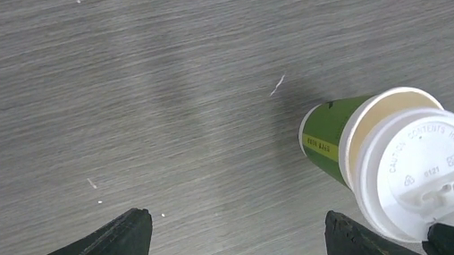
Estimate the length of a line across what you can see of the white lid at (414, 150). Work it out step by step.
Real size ≈ 7.1 cm
Edges: (403, 111), (436, 222)
Size in the image = √((436 − 403)² + (222 − 111)²) = 116 px
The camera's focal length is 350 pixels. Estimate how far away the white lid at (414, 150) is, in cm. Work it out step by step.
Depth = focal length × real size ÷ size in the image = 350 × 7.1 ÷ 116 = 21.4 cm
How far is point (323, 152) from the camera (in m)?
0.279
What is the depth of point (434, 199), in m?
0.214
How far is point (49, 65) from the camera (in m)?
0.272
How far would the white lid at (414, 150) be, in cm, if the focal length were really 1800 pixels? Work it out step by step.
Depth = focal length × real size ÷ size in the image = 1800 × 7.1 ÷ 116 = 110.2 cm
